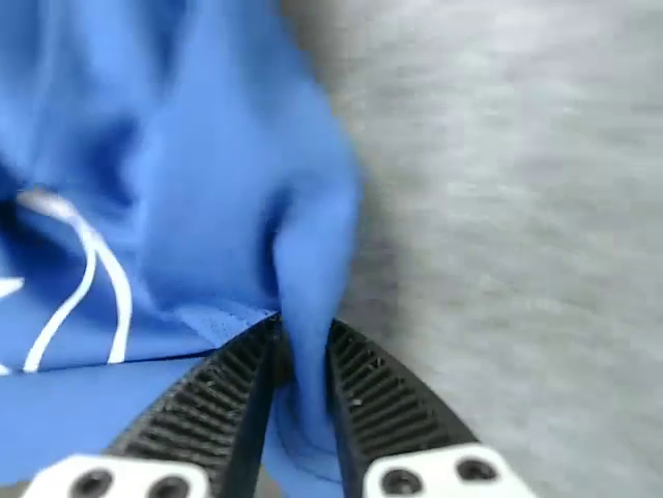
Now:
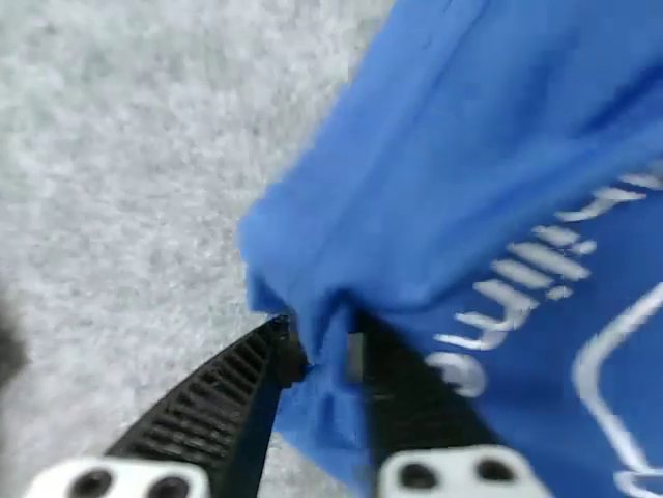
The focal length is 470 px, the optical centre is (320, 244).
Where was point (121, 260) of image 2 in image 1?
[575, 176]
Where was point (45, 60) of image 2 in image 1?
[567, 17]
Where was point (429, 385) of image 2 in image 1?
on the gripper
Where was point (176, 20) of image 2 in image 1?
out of view
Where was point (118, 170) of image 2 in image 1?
[597, 103]
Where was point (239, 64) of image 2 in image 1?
out of view
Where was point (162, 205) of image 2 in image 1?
[623, 136]
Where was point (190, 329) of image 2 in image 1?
[615, 245]
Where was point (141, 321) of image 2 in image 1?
[575, 231]
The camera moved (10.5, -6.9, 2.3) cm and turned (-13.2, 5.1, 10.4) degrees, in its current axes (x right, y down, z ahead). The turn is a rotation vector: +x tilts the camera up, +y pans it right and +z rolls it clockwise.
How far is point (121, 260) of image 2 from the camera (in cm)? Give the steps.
In image 1: (575, 176)
Lens distortion: small
With the camera's turn undone = (575, 176) rotated by (13.2, -5.1, -10.4) degrees = (513, 22)
Disparity in x = 513 - 121 = 392 px
Pixels from centre = 513 - 320 = 193 px
Depth = (focal length × move right - pixels from centre × move ahead) / disparity = (470 × 10.5 - 193 × 2.3) / 392 = (4935 - 443.9) / 392 = 4491.1 / 392 = 11.5 cm
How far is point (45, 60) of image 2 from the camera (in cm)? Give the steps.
In image 1: (567, 17)
Lens distortion: small
With the camera's turn undone = (567, 17) rotated by (13.2, -5.1, -10.4) degrees = (491, -167)
Disparity in x = 491 - 45 = 446 px
Pixels from centre = 491 - 320 = 171 px
Depth = (focal length × move right - pixels from centre × move ahead) / disparity = (470 × 10.5 - 171 × 2.3) / 446 = (4935 - 393.3) / 446 = 4541.7 / 446 = 10.2 cm
